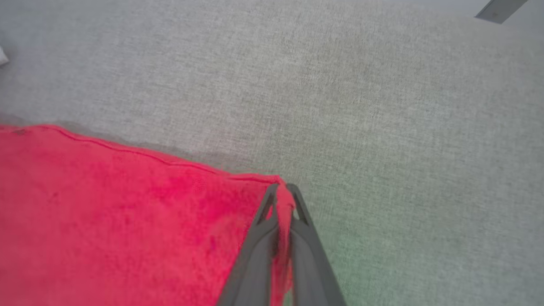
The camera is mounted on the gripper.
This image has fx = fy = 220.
> Of the two, pixel (457, 260) and pixel (88, 124), which one is farther back?
Pixel (88, 124)
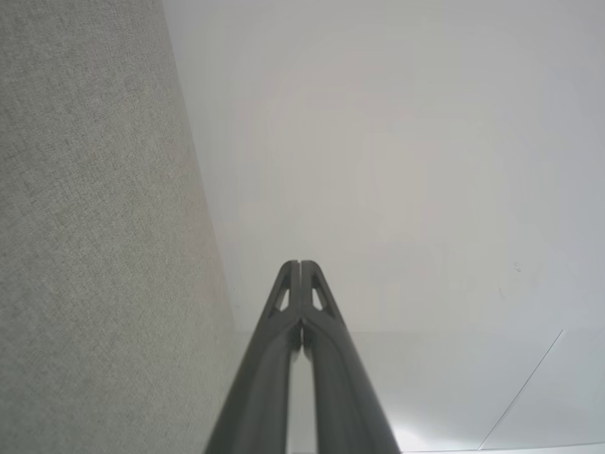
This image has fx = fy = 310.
> Of the two, pixel (34, 69) and pixel (133, 118), which one is farther back?
Pixel (133, 118)
